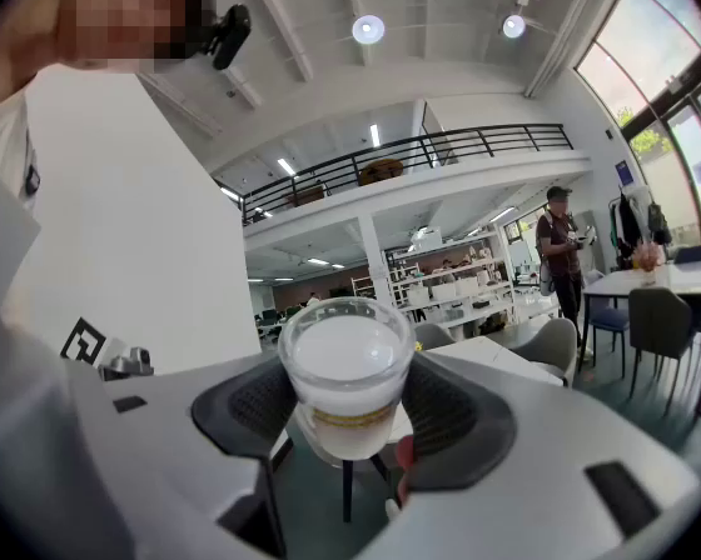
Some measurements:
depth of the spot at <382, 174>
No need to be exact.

Approx. 3.3 m

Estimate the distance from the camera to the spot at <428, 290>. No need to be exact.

Approx. 3.1 m

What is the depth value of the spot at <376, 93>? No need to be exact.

Approx. 3.0 m

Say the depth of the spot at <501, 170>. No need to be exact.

Approx. 2.6 m

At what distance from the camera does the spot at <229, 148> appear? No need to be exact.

Approx. 3.4 m

